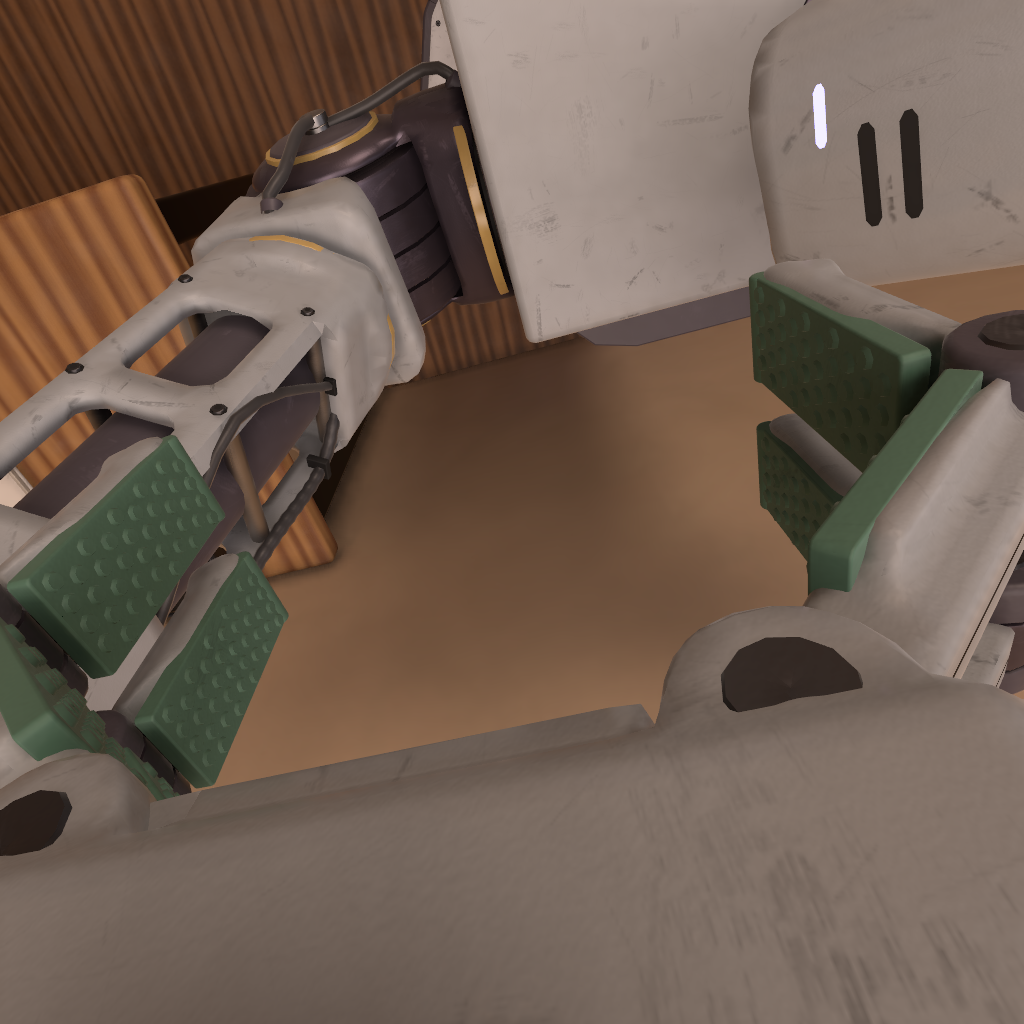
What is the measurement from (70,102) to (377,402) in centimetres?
90.1

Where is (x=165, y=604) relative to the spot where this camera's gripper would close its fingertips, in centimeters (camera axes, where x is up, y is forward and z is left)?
(-4.0, 7.6, 11.0)

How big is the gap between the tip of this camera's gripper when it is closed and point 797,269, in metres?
0.067

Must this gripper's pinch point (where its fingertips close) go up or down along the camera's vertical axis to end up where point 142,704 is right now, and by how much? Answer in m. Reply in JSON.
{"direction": "down", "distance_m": 0.042}

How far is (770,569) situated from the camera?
0.762m

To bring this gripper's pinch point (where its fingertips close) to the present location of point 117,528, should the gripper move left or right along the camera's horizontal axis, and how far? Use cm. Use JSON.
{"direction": "left", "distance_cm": 6.0}

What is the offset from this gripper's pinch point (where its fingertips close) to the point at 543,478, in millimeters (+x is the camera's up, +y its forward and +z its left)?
(51, 957, -62)

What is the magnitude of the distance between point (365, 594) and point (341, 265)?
71.9cm

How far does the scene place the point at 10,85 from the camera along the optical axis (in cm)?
131.1

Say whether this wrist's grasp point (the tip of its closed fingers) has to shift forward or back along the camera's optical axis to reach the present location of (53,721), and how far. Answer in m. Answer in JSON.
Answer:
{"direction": "back", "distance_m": 0.070}

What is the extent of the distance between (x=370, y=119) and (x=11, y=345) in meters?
0.764

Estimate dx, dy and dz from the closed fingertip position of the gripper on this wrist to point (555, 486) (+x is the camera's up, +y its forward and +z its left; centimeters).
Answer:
(3.5, 92.5, -8.1)

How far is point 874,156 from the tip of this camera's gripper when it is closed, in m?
0.110

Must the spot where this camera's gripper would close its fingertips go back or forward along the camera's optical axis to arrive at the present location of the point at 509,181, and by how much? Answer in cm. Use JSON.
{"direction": "forward", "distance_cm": 15.7}

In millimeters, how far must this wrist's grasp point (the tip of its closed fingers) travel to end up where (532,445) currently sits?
1079

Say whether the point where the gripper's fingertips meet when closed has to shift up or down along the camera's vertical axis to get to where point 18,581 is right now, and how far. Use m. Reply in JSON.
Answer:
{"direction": "down", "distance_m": 0.018}

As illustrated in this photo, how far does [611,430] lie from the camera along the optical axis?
1165mm

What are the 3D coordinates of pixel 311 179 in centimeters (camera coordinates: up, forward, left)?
(17.3, 31.7, 10.4)

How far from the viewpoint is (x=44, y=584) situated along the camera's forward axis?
0.086 metres

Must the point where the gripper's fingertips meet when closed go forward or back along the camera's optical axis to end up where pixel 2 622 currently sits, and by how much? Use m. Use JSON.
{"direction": "back", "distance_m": 0.050}
